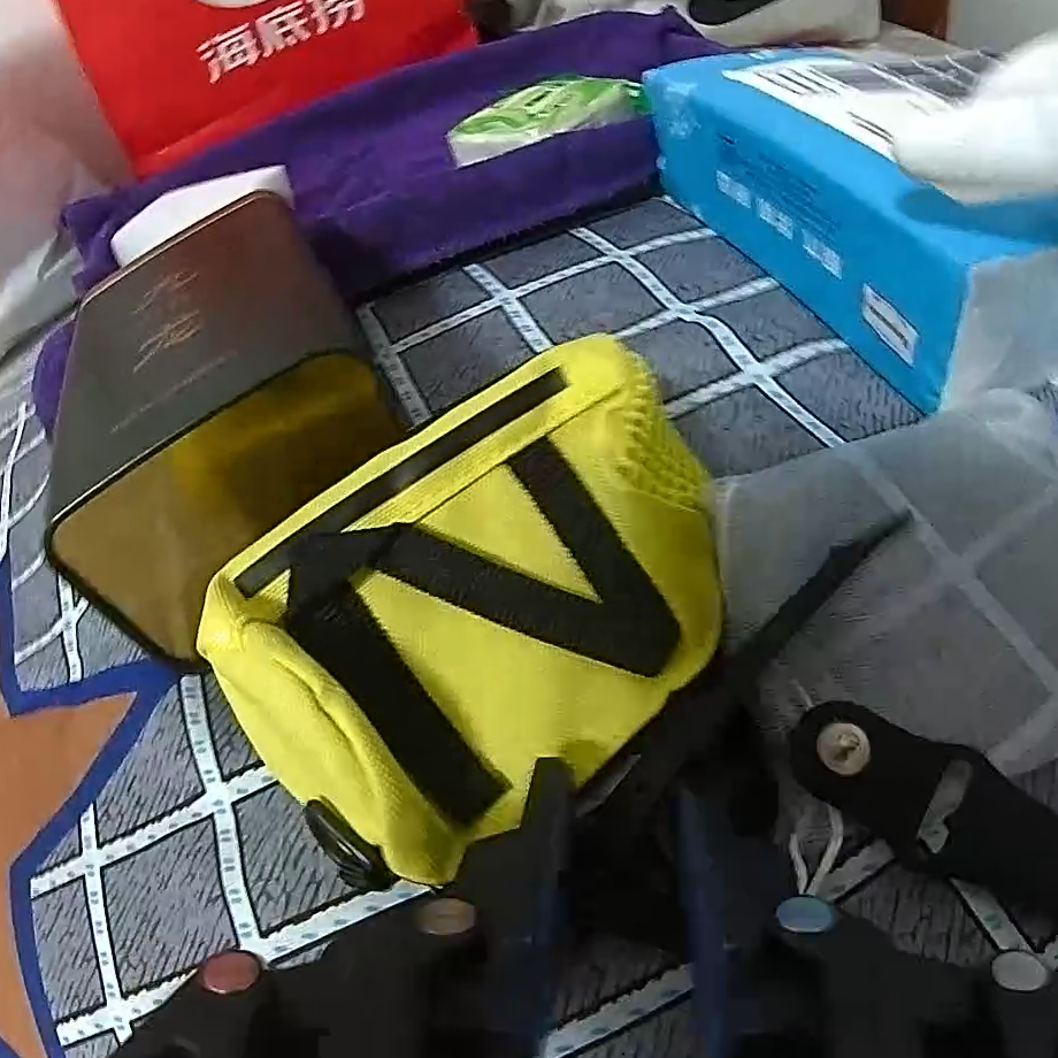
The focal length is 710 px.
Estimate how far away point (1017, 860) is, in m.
0.11
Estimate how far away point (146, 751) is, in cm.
14.2
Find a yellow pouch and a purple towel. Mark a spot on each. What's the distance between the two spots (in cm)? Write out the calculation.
Yellow pouch: pixel (506, 589), depth ≈ 12.2 cm
Purple towel: pixel (385, 205), depth ≈ 20.3 cm
Gap across the image ≈ 14.5 cm
Depth gap = 20.3 - 12.2 = 8.1 cm
Distance = sqrt(gap across the image^2 + depth gap^2) = sqrt(14.5^2 + 8.1^2) = 16.6 cm
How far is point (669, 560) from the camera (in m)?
0.13
